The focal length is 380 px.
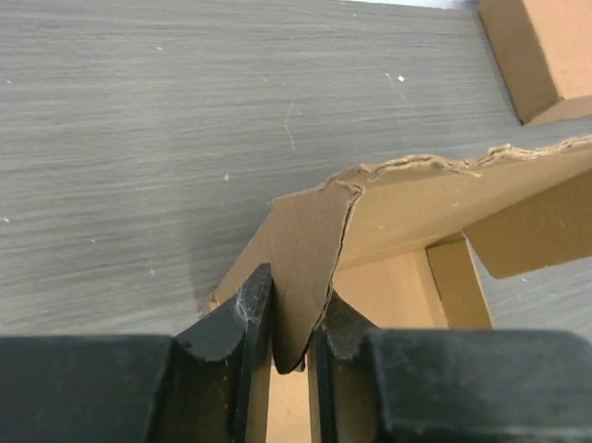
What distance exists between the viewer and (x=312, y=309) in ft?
0.341

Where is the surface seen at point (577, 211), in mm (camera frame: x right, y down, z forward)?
(195, -7, 264)

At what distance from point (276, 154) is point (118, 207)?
0.528ft

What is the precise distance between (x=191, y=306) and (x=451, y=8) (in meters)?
0.529

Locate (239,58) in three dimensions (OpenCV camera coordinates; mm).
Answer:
(-60, -173, 406)

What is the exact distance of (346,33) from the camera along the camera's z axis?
46.3 centimetres

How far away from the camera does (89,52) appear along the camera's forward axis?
0.353 metres

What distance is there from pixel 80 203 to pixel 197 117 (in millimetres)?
134

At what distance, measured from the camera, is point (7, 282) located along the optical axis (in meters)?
0.295

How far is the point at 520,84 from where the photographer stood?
20.57 inches

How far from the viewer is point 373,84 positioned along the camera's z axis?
46.1 cm

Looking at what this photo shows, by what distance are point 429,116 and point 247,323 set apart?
459mm

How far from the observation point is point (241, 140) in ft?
1.272

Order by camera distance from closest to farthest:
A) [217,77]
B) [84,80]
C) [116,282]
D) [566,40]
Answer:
[116,282] → [84,80] → [217,77] → [566,40]

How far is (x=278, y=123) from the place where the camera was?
16.00 inches

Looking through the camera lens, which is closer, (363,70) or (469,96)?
(363,70)

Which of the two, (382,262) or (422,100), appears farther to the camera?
(422,100)

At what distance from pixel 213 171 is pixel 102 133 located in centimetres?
10.4

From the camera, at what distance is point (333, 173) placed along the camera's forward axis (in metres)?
0.417

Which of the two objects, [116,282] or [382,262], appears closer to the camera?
[116,282]

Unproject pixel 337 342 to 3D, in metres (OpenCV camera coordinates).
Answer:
(0.008, 0.024, 0.077)

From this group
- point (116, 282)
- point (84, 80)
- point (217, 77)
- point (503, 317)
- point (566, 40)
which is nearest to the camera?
point (116, 282)

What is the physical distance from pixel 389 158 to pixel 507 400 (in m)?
0.434
